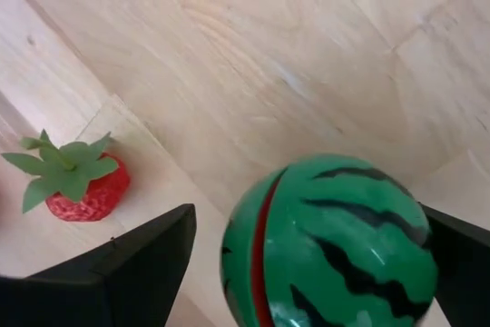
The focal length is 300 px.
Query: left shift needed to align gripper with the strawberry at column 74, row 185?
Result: Yep
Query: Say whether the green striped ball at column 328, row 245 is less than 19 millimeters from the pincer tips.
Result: Nope
